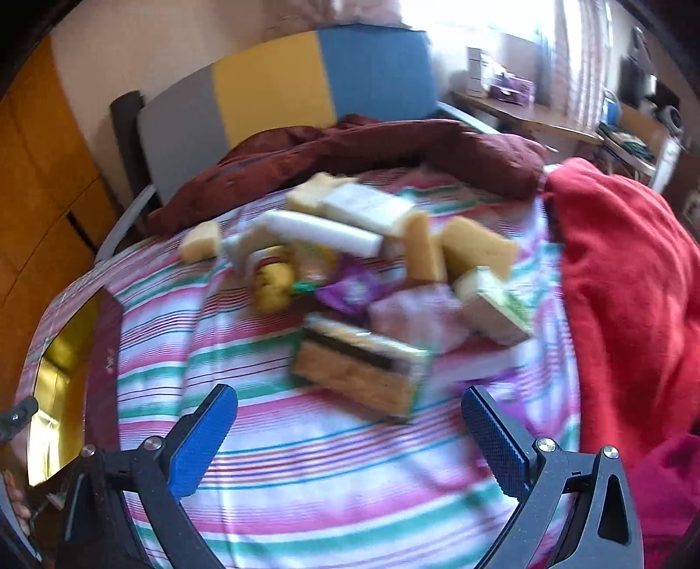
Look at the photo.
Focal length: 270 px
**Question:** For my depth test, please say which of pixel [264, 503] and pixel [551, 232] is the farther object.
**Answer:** pixel [551, 232]

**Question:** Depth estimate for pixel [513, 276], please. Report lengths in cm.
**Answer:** 25.7

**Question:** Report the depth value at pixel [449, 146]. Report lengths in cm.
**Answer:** 33.9

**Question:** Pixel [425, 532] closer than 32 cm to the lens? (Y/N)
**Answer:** Y

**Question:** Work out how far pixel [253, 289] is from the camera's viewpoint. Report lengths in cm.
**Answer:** 24.9

